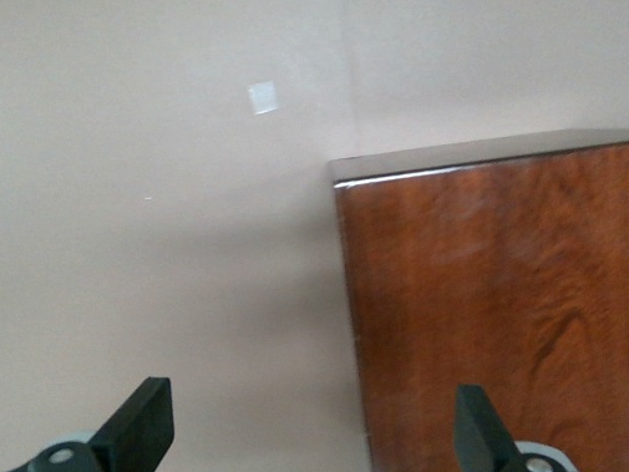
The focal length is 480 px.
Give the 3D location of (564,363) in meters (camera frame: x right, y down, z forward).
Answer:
(0.182, 0.093, 0.345)

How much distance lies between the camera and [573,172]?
1.037 ft

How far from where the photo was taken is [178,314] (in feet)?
1.843

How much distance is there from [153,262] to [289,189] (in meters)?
0.176

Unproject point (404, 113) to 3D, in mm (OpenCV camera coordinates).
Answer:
(95, -129, 513)

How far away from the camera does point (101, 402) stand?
58.7 centimetres

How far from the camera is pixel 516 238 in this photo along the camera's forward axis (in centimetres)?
32.5

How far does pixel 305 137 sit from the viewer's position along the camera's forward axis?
0.519 metres

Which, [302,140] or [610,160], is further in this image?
[302,140]

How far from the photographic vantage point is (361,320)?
338mm

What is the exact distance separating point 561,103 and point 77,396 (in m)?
0.651

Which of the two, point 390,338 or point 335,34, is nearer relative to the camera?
point 390,338

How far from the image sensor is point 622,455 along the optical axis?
363 millimetres

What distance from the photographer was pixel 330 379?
0.578 meters

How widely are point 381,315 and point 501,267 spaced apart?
0.089 meters

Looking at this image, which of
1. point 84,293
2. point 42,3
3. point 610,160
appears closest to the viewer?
point 610,160

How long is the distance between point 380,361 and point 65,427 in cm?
46.2

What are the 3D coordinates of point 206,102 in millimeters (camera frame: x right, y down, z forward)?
(-114, -140, 511)

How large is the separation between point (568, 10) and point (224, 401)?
57.6 centimetres

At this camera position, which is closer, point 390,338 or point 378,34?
point 390,338

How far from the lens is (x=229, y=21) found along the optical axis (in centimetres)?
49.5

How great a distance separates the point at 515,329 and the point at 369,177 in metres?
0.151

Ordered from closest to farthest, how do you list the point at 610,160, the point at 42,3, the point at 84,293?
the point at 610,160 < the point at 42,3 < the point at 84,293
